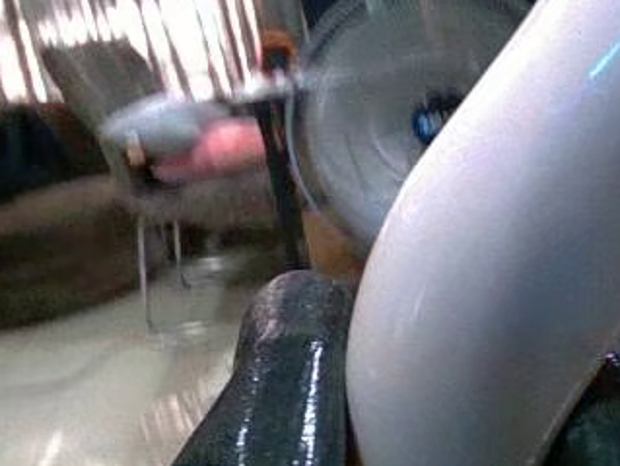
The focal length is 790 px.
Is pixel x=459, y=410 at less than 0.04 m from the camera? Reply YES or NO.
NO.
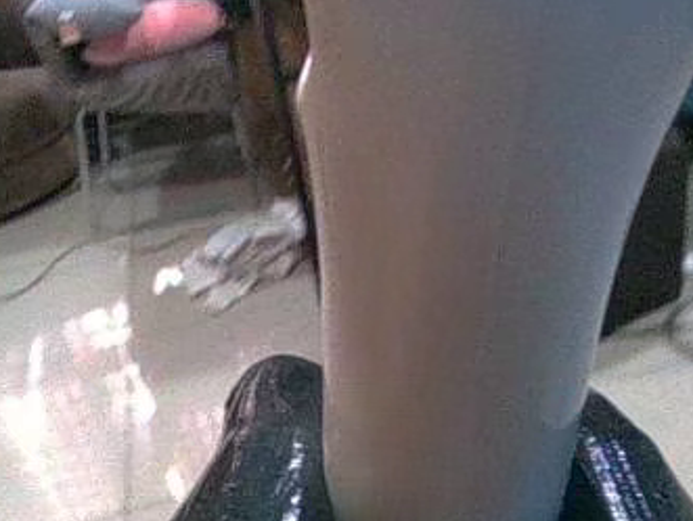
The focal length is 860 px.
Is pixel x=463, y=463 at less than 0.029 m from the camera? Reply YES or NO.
NO.
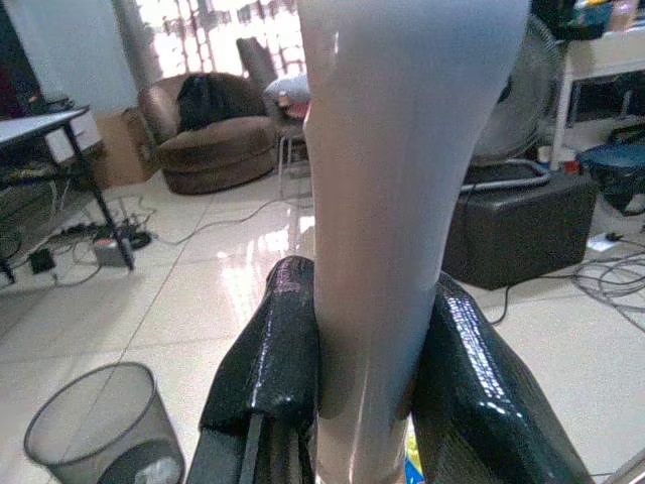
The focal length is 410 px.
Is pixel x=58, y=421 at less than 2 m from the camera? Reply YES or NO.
YES.
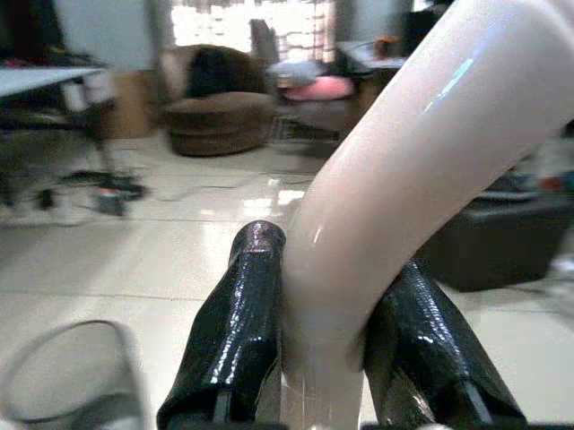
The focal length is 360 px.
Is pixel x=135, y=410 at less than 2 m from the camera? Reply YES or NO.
YES.
